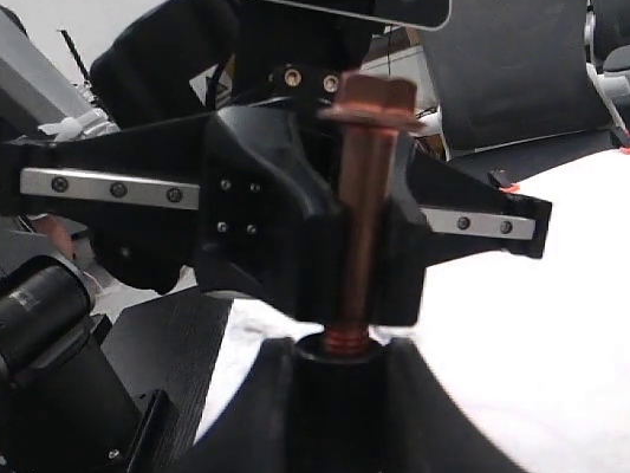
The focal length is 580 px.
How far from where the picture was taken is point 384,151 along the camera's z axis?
0.338 feet

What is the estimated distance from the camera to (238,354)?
0.529 meters

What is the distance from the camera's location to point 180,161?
6.18 inches

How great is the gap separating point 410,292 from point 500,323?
366 mm

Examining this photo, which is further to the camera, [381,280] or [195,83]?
[195,83]

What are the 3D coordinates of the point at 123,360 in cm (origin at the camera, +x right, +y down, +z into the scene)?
(-18.7, 12.1, 58.0)

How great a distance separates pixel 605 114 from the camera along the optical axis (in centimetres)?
137.6

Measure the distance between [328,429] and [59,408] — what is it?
1.184ft

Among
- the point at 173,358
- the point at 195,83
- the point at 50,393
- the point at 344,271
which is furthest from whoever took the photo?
the point at 173,358

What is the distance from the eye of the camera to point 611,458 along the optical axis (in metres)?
0.318

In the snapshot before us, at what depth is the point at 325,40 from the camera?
194mm

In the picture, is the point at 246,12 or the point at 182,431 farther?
the point at 182,431

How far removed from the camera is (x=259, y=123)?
0.140 metres

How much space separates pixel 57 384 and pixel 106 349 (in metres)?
0.207

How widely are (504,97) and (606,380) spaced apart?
119.0 centimetres

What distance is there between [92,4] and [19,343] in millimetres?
2242

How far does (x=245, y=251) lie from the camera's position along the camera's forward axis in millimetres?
143

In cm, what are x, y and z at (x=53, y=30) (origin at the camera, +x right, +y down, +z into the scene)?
(-103.9, -82.2, 234.8)

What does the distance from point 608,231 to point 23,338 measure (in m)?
0.475

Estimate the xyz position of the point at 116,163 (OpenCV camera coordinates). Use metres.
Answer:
(-0.053, -0.020, 0.159)

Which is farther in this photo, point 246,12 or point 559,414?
point 559,414

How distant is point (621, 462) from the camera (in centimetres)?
31.3

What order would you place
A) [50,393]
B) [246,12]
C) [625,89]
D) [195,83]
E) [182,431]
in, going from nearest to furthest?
[246,12]
[195,83]
[50,393]
[182,431]
[625,89]
